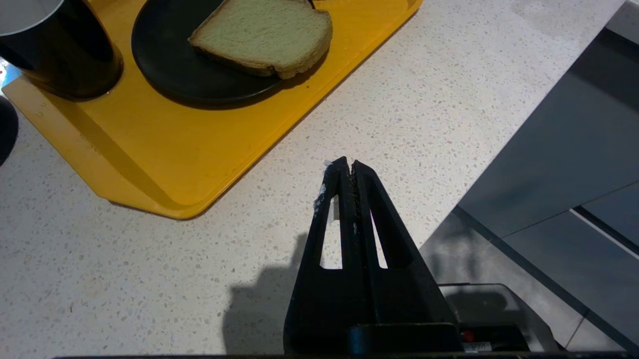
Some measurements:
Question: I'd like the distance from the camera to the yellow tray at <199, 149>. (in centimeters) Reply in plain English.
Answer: The distance between the camera and the yellow tray at <199, 149> comes out to 32.3 cm.

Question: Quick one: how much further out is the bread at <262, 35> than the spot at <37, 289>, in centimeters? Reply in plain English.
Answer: The offset in depth of the bread at <262, 35> relative to the spot at <37, 289> is 7.0 cm.

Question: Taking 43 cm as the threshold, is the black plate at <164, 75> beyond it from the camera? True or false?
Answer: False

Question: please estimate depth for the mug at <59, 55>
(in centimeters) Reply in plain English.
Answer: From the viewpoint of this photo, the mug at <59, 55> is 29.4 cm away.

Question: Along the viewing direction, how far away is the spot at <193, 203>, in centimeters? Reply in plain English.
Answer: In this image, the depth of the spot at <193, 203> is roughly 30.2 cm.

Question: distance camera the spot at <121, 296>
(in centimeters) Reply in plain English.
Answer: The z-distance from the camera to the spot at <121, 296> is 27.2 cm.

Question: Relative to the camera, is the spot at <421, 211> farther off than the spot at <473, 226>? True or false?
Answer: False

